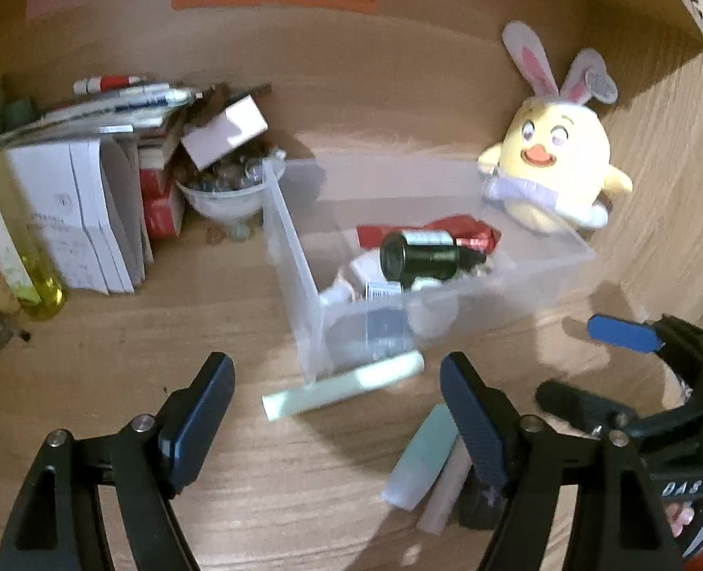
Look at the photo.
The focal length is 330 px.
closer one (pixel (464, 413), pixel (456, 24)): Pixel (464, 413).
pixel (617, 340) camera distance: 0.169 metres.
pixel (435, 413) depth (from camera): 0.189 metres.
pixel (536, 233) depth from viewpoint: 0.298 metres.
